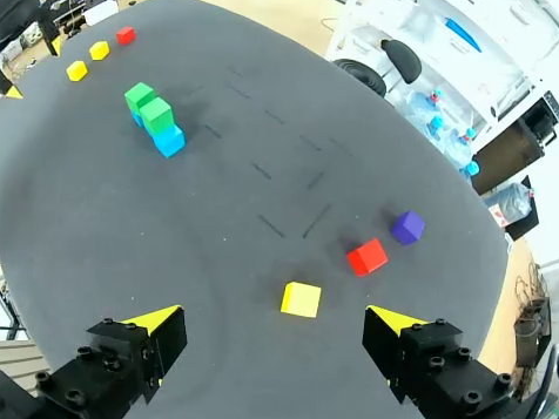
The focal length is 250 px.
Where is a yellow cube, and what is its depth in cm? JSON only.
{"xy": [301, 301], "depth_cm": 23.1}
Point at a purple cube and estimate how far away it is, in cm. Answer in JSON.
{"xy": [408, 230], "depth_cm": 28.3}
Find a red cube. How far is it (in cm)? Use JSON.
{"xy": [368, 257], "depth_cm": 25.9}
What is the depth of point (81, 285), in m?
0.212
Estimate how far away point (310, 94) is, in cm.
36.9
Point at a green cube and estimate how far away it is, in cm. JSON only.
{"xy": [156, 114], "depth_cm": 23.5}
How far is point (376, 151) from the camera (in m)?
0.354
